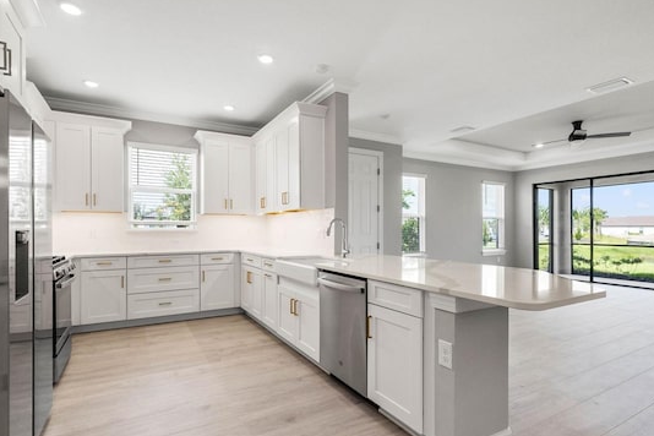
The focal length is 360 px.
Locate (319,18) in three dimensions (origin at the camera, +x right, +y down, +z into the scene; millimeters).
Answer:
(-61, -1468, 2712)

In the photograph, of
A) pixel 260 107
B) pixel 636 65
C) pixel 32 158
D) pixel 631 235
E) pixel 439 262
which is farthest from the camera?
pixel 631 235

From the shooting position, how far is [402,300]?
2.00m

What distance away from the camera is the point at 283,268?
134 inches

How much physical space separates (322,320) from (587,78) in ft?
12.1

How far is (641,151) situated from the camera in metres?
6.71

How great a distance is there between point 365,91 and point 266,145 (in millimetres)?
1458

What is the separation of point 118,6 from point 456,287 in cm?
290

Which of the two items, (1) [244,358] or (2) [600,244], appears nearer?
(1) [244,358]

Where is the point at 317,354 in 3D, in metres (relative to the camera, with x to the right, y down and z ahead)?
(-0.08, 1.13, 2.89)

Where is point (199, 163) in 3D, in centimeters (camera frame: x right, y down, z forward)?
(-183, -77, 512)

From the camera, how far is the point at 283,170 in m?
4.19

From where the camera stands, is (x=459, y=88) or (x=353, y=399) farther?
(x=459, y=88)

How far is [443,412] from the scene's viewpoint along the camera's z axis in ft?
5.63

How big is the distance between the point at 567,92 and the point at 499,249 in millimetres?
5000

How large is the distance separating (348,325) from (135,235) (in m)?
3.61

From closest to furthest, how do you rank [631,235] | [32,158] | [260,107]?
[32,158] < [260,107] < [631,235]

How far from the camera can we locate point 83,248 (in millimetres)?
4466

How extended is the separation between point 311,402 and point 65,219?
3932mm

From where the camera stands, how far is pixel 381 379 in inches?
85.1

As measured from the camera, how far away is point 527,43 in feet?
10.2

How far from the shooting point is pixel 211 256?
4685mm
